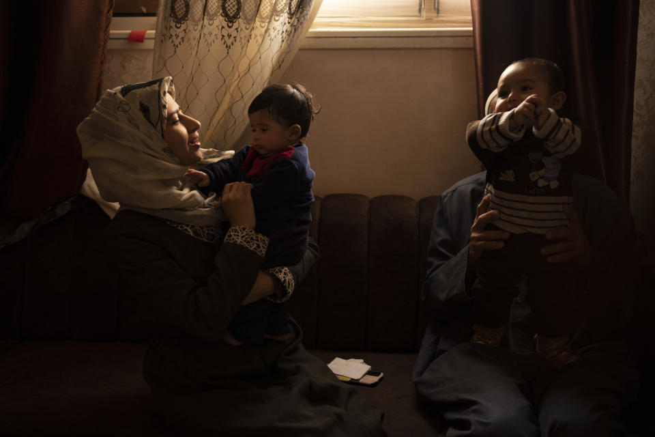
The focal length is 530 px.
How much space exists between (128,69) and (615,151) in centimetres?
192

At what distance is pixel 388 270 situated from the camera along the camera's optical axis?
6.25ft

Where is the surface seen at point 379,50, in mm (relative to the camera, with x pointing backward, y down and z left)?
(-2172, -683, -213)

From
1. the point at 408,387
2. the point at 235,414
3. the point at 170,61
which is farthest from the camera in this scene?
the point at 170,61

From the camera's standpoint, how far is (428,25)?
2.23m

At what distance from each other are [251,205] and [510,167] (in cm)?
68

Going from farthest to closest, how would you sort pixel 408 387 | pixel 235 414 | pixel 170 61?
pixel 170 61 → pixel 408 387 → pixel 235 414

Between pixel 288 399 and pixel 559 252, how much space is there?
0.80 meters

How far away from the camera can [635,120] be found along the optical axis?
201cm

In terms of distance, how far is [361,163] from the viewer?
7.31 feet

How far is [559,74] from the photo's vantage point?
146 cm

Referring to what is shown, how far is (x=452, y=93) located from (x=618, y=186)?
709 millimetres

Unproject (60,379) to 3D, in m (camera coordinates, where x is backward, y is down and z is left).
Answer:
(-1.64, 0.49, 0.82)

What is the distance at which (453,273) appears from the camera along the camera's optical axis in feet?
5.16

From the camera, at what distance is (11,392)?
5.04 ft

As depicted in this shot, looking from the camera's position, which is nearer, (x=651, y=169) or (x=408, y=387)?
(x=408, y=387)

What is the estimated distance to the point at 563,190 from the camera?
1383 millimetres

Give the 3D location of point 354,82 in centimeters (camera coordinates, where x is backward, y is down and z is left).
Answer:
(-220, -56, -11)

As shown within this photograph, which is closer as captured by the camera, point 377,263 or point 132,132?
point 132,132

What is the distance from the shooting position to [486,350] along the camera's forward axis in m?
1.49

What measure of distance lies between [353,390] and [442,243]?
0.54m

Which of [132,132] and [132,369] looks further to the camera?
[132,369]

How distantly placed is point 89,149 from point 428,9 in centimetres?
157
